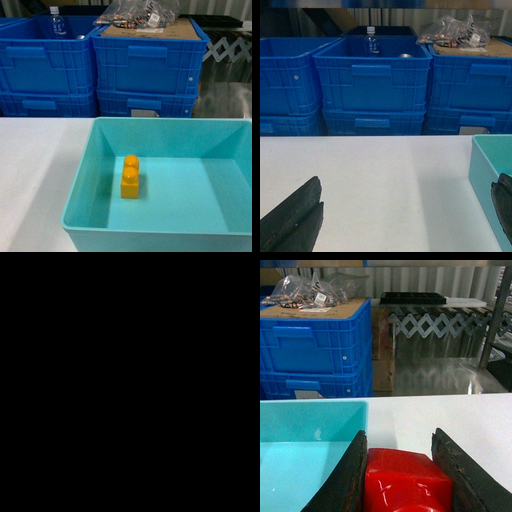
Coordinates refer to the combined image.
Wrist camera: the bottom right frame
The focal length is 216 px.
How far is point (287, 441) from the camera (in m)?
0.454
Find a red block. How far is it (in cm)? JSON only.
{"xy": [405, 485], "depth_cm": 7.6}
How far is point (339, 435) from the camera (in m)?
0.446
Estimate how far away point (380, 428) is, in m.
0.501
